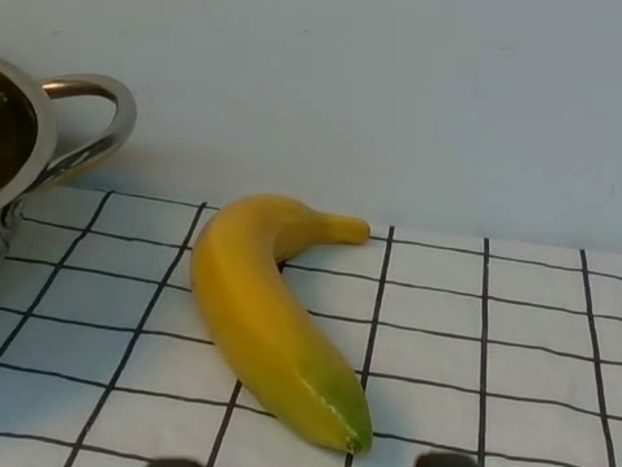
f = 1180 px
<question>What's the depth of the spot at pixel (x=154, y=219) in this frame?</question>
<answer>0.580 meters</answer>
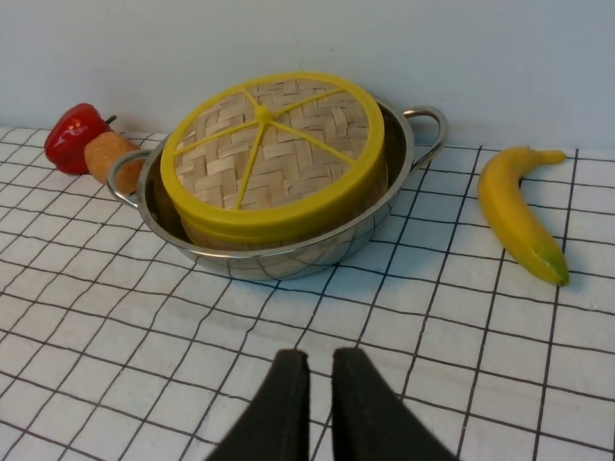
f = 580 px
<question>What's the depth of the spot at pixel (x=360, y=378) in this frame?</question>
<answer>0.100 meters</answer>
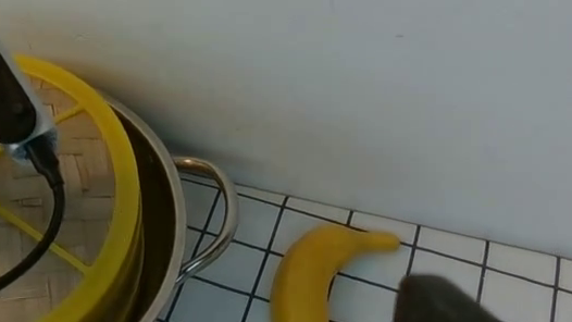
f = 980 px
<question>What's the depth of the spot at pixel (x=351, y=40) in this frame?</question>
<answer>0.625 meters</answer>
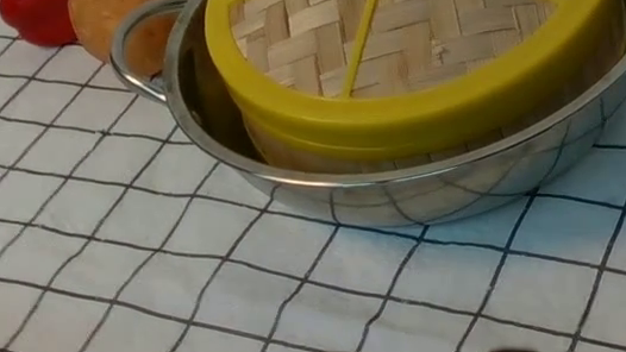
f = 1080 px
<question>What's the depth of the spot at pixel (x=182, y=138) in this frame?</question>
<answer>0.665 meters</answer>
